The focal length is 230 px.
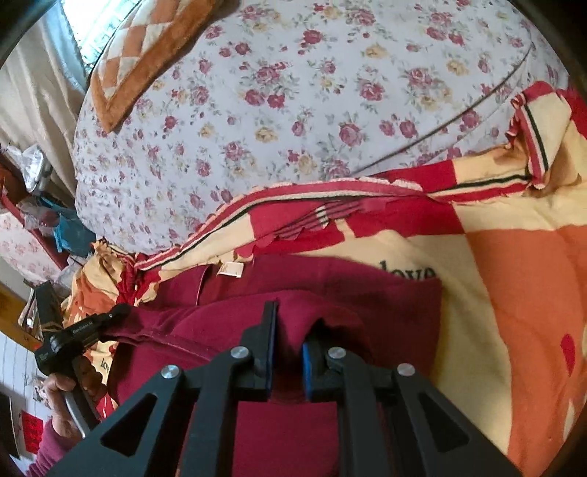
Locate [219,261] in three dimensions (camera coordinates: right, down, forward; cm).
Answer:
(-9.9, 1.6, 33.9)

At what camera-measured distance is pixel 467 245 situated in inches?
5.83

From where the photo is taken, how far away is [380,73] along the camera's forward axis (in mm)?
175

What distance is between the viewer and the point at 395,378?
62 mm

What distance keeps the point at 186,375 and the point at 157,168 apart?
39.8cm

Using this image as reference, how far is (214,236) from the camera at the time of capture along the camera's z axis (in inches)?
13.92

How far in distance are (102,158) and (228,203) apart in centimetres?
43.2

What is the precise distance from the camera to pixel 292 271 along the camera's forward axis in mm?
226

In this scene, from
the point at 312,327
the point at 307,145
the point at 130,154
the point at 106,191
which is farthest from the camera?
the point at 106,191

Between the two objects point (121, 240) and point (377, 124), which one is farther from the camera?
point (121, 240)

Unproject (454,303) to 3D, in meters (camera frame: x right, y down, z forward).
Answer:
(0.124, 0.039, 0.126)

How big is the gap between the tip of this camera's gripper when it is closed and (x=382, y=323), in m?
0.066

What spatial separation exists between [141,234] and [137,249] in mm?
66

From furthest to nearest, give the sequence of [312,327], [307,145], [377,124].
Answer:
[307,145]
[377,124]
[312,327]

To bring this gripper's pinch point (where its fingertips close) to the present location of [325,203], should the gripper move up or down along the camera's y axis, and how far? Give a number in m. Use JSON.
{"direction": "up", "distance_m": 0.091}

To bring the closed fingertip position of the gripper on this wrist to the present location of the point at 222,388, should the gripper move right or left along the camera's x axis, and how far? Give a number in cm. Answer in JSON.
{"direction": "left", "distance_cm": 2.0}

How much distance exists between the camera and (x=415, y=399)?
0.050 meters

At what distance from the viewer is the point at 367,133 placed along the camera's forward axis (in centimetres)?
21.1

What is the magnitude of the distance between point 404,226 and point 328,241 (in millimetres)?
85

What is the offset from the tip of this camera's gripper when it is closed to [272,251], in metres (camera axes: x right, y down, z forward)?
(-0.014, -0.036, 0.145)

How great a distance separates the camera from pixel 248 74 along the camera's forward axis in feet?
0.731

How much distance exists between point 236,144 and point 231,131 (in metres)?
0.020

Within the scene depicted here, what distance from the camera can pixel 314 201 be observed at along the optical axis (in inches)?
10.23

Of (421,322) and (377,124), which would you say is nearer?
(421,322)

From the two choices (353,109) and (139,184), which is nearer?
(353,109)

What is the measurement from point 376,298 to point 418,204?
0.413 ft

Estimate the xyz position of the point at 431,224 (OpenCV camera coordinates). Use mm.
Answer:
(144, -25, 184)
